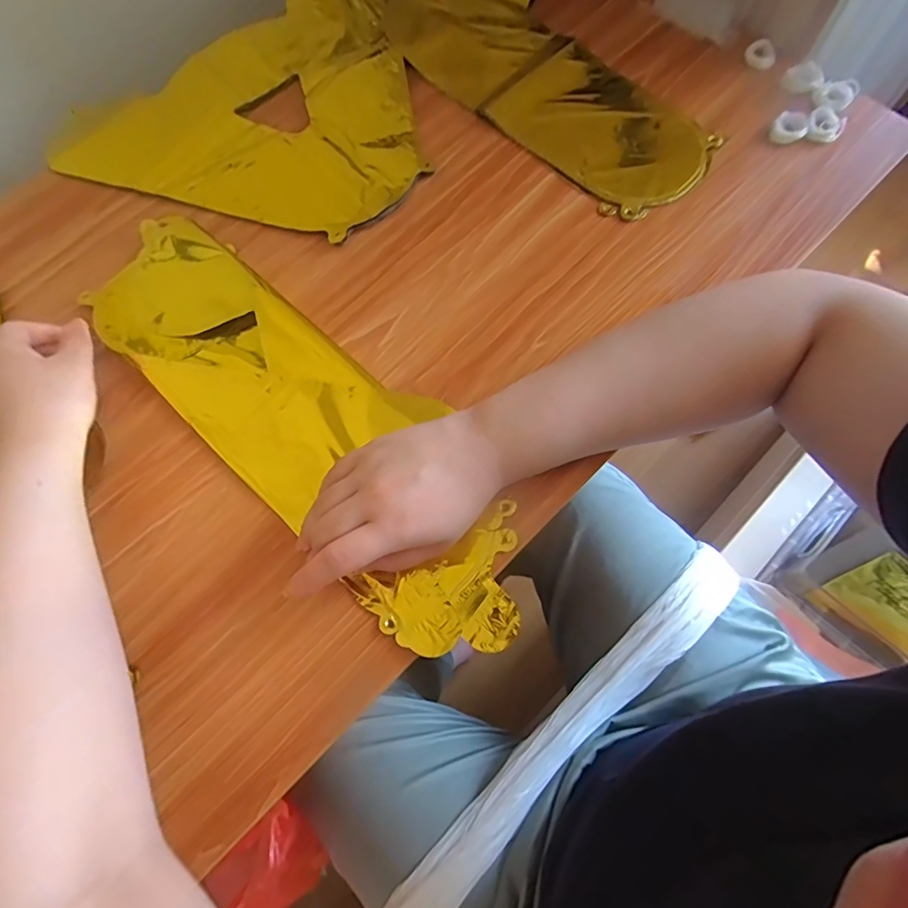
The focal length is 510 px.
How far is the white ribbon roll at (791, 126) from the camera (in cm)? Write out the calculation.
Endpoints: (769, 129), (808, 129)
Physical size ≈ 3.5 cm
Apparent size = 808 - 769 = 39 px
Distance from the camera = focal length * physical size / apparent size = 510 * 3.5 / 39 = 45.8 cm
